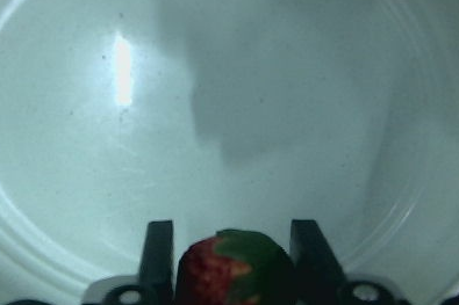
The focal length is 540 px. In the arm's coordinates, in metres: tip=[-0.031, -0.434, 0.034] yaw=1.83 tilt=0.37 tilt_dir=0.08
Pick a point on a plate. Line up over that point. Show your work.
Plate: pixel (112, 40)
Spot straight below the gripper: (234, 253)
Gap right in the image ≈ -0.036 m
Gap up in the image ≈ 0.054 m
Image right, in the arm's axes = (cos(yaw), sin(yaw)) = (cos(1.83), sin(1.83)) = (-0.256, 0.967)
Image up, in the arm's axes = (-sin(yaw), cos(yaw)) = (-0.967, -0.256)
Move = gap right * image right + gap up * image up = -0.036 * (-0.256, 0.967) + 0.054 * (-0.967, -0.256) = (-0.043, -0.049) m
Target = tip + move = (-0.031, -0.434) + (-0.043, -0.049) = (-0.074, -0.483) m
Distance to move = sqrt((-0.043)^2 + (-0.049)^2) = 0.065 m
Lined up to begin with (within 0.02 m)? 0.065 >= 0.02, so no
